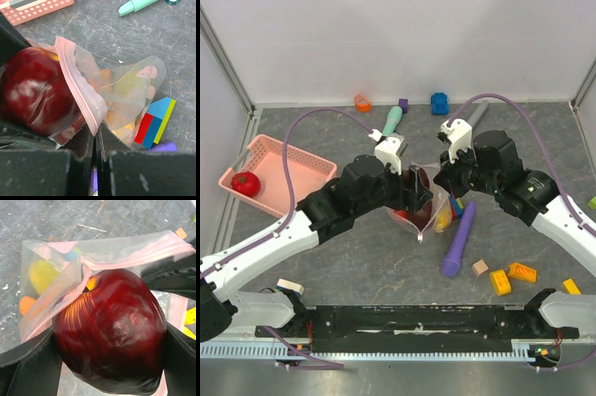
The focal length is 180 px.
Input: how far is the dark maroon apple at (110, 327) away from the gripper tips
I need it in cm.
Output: 5.4 centimetres
